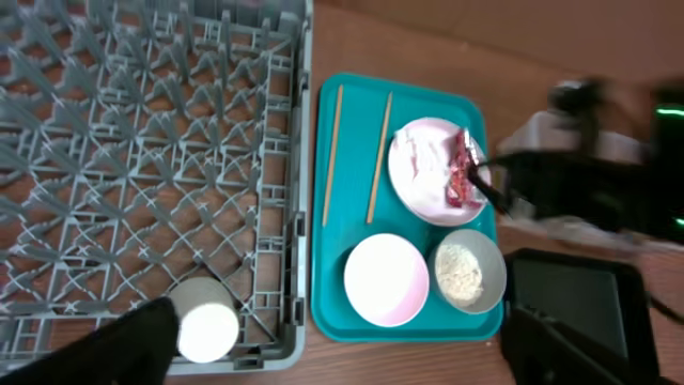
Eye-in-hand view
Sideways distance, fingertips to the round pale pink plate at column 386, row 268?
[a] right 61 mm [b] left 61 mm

[a]

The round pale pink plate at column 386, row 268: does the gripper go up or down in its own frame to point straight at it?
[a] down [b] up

[a]

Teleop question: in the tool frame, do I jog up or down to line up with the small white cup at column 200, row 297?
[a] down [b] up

[a]

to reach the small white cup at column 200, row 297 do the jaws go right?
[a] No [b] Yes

[a]

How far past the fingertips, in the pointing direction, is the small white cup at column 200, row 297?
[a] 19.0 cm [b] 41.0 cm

[a]

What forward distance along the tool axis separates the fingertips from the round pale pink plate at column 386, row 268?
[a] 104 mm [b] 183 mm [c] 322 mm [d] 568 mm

[c]

